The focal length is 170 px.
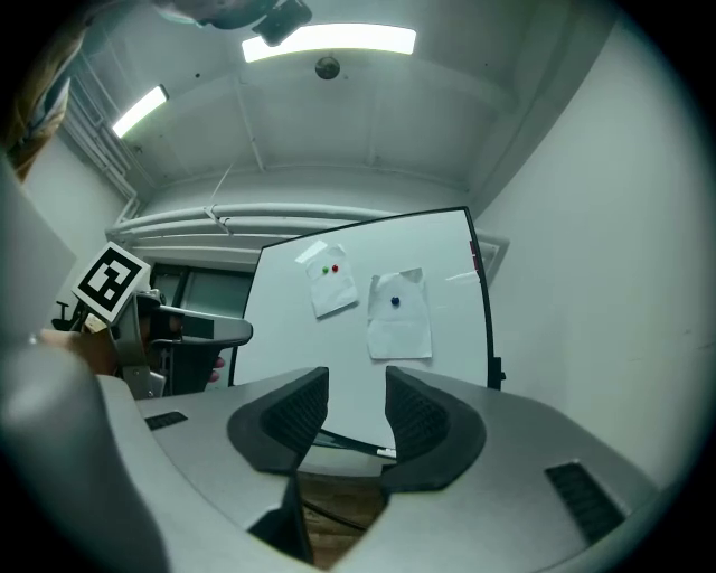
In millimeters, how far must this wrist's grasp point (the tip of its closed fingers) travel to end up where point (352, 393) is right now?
523

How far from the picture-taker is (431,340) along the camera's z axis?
1.623 feet

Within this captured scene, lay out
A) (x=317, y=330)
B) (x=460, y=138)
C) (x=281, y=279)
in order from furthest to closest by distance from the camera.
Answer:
(x=460, y=138) → (x=281, y=279) → (x=317, y=330)

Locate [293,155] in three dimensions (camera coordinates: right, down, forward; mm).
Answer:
(-843, -1685, 1827)

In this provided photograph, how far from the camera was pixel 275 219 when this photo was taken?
4.316 ft

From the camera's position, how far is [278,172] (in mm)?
1930

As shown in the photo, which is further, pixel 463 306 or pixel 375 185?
pixel 375 185

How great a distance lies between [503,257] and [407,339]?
1420mm

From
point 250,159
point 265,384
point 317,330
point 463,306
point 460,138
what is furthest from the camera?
point 250,159

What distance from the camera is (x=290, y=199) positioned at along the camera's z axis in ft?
5.843

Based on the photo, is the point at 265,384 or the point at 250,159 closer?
the point at 265,384

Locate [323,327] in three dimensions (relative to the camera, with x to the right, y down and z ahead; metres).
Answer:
(-0.137, 0.176, 0.657)

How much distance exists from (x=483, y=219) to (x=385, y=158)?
140.1 cm

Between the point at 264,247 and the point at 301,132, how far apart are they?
1.608 m

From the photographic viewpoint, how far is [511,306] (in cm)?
110.1

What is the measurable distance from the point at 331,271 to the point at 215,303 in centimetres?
210.8

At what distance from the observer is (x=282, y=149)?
5.702ft

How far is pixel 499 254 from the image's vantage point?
125.8 centimetres

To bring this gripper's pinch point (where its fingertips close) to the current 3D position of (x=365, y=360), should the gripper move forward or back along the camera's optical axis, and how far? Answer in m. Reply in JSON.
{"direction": "forward", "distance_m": 0.442}

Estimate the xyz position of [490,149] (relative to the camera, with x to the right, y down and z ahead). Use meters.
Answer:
(1.510, -1.528, 1.320)

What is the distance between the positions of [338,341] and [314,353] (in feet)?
0.374

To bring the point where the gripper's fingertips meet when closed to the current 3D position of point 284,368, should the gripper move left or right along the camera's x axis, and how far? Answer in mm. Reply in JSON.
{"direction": "left", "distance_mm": 311}

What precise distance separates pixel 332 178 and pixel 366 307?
1.926m

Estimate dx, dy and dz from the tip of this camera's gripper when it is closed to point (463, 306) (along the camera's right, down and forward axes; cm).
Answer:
(34.9, 2.1, 38.7)

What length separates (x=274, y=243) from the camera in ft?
3.385

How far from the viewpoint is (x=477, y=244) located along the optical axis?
1.787 feet

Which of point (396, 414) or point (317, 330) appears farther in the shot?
point (317, 330)
